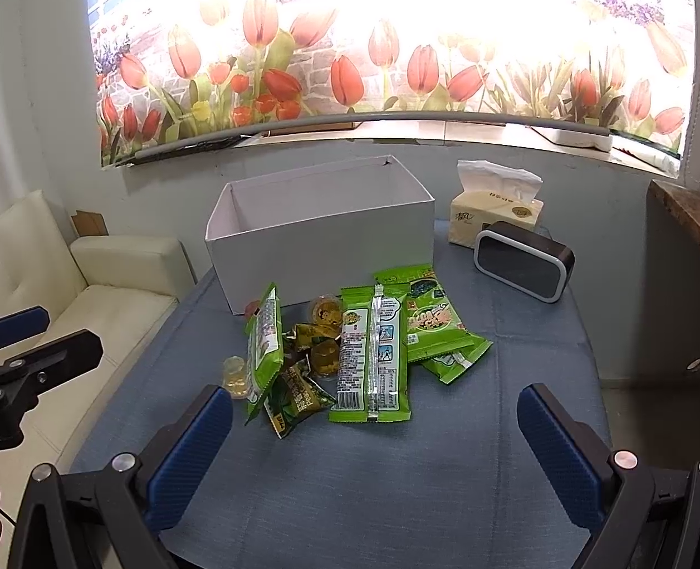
> How far is the spot at [350, 389] to the spot at [393, 339] in centimetres? Digits only.
6.4
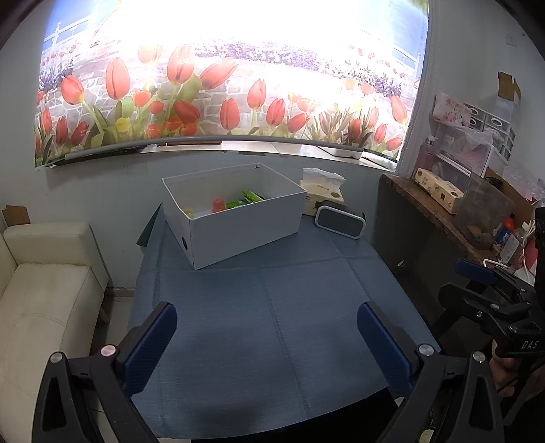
> How far is the blue-covered table at [273, 332] to the white open box at [244, 228] in centimetres? Digits only.
20.8
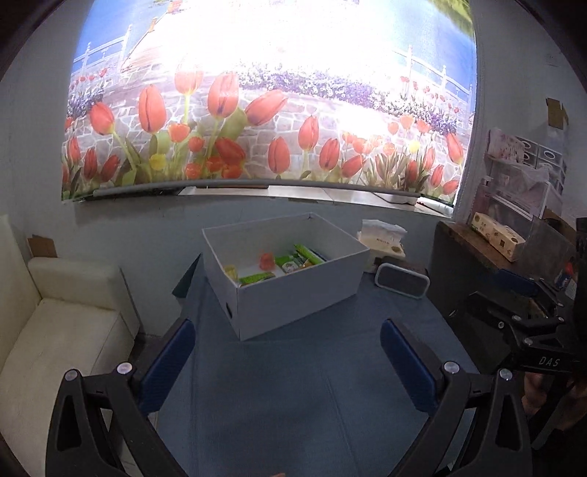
> How far is the spot at [366, 421] to the blue table at [312, 385] in centimetres? Digits only.
10.2
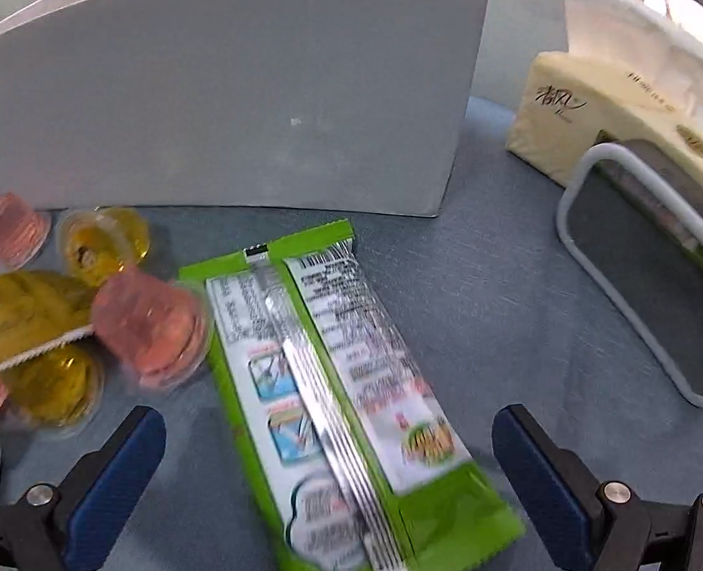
> How far is the tissue pack at [615, 116] to the long green snack packet at [352, 418] in centimetres? Digits only.
20.8
